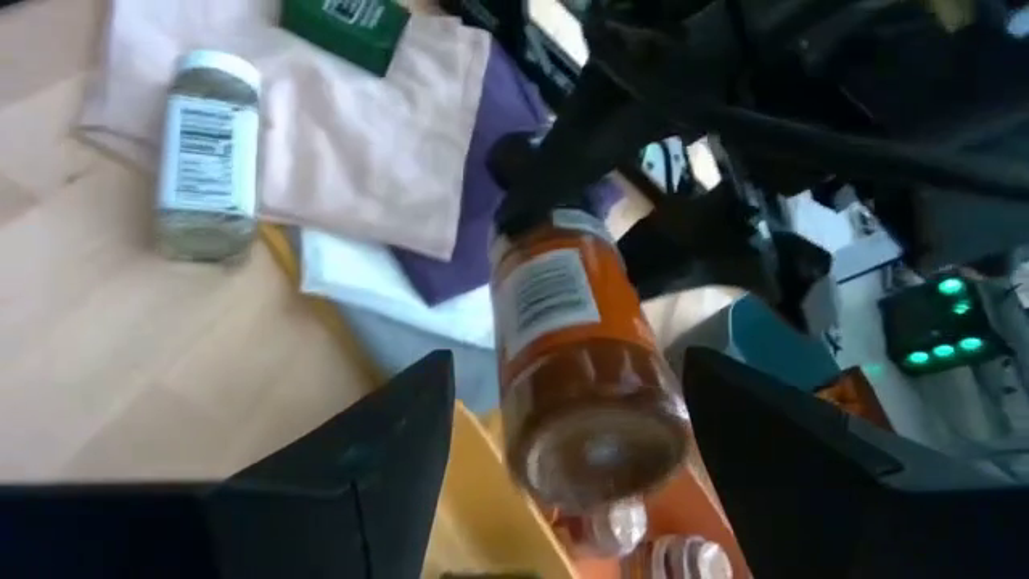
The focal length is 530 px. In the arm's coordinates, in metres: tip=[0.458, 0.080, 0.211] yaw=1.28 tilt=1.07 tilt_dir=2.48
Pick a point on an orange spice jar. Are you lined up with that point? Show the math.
Orange spice jar: at (590, 399)
Spot straight below the gripper: (534, 395)
Gap right in the picture ≈ 0.009 m
Gap up in the picture ≈ -0.002 m
Picture right, in the arm's axes = (cos(yaw), sin(yaw)) = (cos(1.28), sin(1.28)) = (0.287, 0.958)
Picture up, in the arm's axes = (-sin(yaw), cos(yaw)) = (-0.958, 0.287)
Move = gap right × picture right + gap up × picture up = 0.009 × (0.287, 0.958) + (-0.002) × (-0.958, 0.287) = (0.004, 0.008) m
New position = tip + move = (0.458, 0.080) + (0.004, 0.008) = (0.462, 0.088) m
Distance to move = √(0.004² + 0.008²) = 0.009 m
Lined up (within 0.02 m)? 0.009 < 0.02, so yes
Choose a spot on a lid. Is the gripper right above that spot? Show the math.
Lid: at (201, 58)
Spot straight below the gripper: (534, 395)
Gap right in the picture ≈ -0.113 m
Gap up in the picture ≈ 0.209 m
Picture right, in the arm's axes = (cos(yaw), sin(yaw)) = (cos(1.28), sin(1.28)) = (0.287, 0.958)
Picture up, in the arm's axes = (-sin(yaw), cos(yaw)) = (-0.958, 0.287)
Move = gap right × picture right + gap up × picture up = -0.113 × (0.287, 0.958) + 0.209 × (-0.958, 0.287) = (-0.233, -0.048) m
New position = tip + move = (0.458, 0.080) + (-0.233, -0.048) = (0.225, 0.032) m
Distance to move = √((-0.233)² + (-0.048)²) = 0.238 m
Lined up (within 0.02 m)? 0.238 ≥ 0.02, so no
